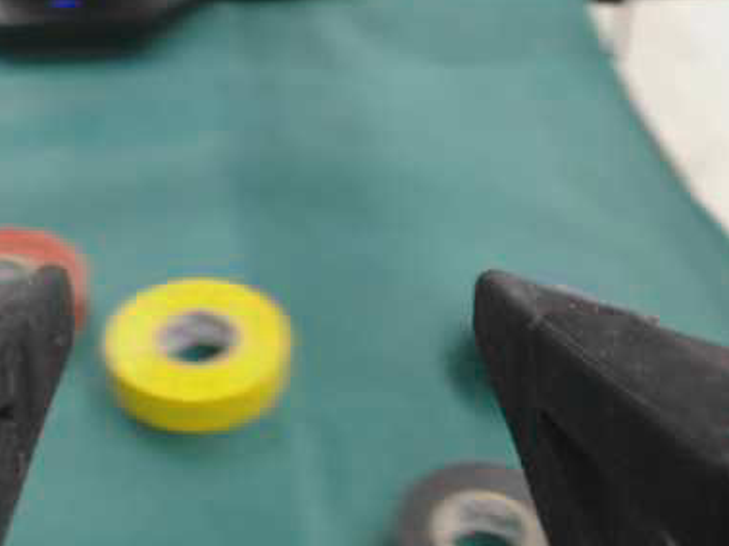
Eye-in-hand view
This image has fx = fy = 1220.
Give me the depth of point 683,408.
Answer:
11.0 cm
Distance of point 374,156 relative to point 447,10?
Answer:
16.2 cm
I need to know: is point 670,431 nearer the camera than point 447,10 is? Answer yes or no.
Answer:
Yes
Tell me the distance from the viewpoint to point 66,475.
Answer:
47.6 cm
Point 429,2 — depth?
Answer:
77.8 cm
